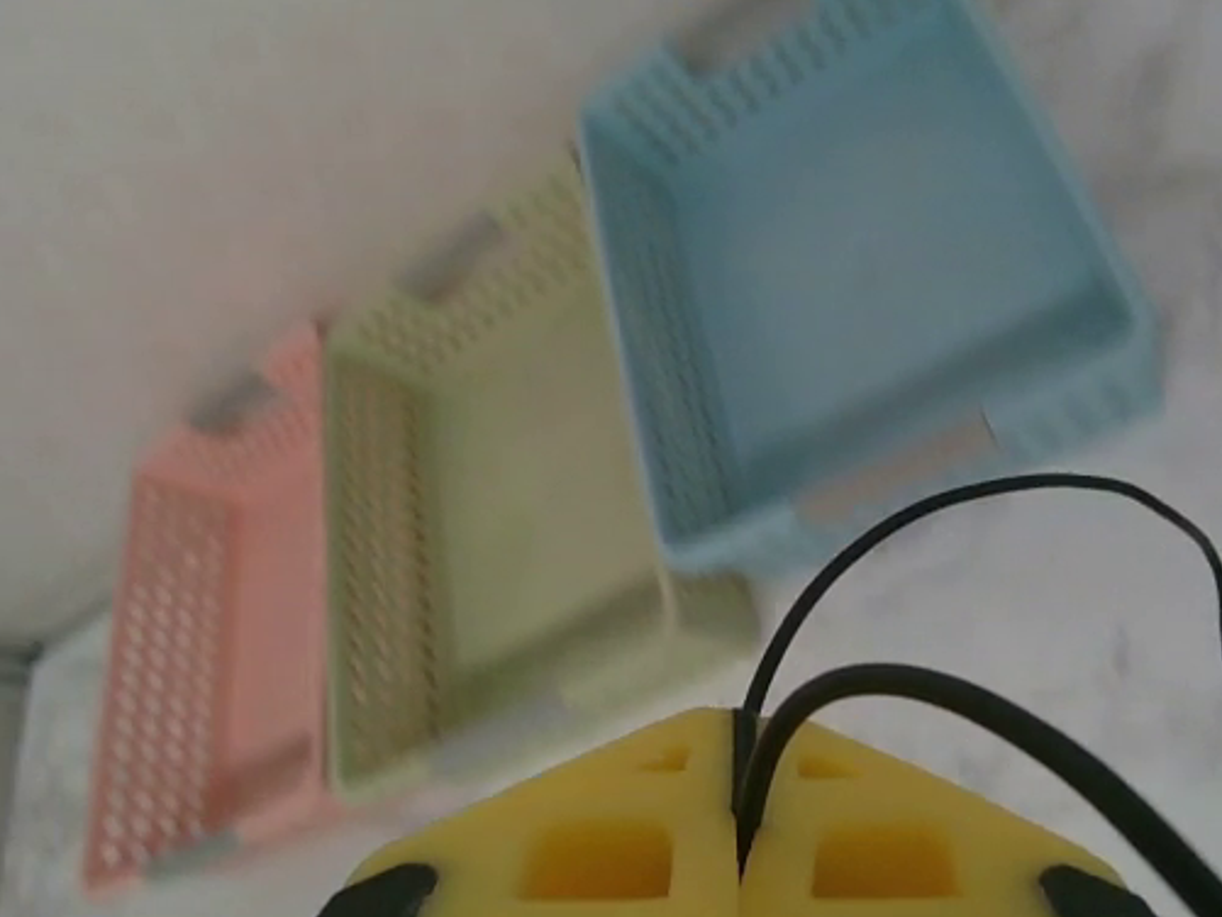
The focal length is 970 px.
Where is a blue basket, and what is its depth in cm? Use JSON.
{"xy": [879, 303], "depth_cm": 47.7}
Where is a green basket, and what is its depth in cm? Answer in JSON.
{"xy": [506, 606], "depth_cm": 54.3}
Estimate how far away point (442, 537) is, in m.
0.585
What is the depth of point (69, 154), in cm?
49.0
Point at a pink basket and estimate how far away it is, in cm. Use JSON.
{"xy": [208, 771], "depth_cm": 61.5}
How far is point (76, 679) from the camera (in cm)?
77.9
